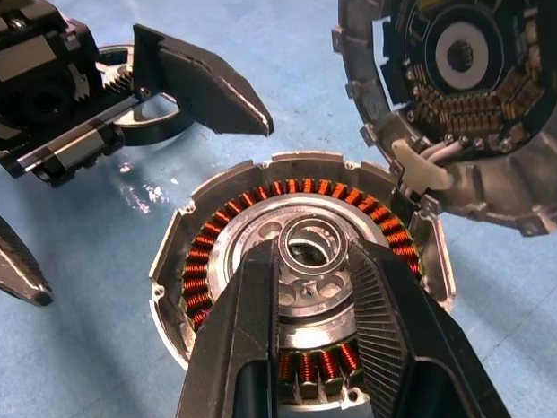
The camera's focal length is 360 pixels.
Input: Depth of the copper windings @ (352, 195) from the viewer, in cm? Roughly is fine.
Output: That's 14 centimeters.
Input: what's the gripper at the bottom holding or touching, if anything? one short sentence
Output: Its jaws are closed around the round metal hub in the middle of the open motor.
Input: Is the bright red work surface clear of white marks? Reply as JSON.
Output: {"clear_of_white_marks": false, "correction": "the work surface is light blue, not red"}
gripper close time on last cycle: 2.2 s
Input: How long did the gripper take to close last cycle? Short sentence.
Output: The gripper took 2.2 s to close.
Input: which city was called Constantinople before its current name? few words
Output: Istanbul
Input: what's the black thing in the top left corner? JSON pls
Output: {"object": "another robotic gripper"}
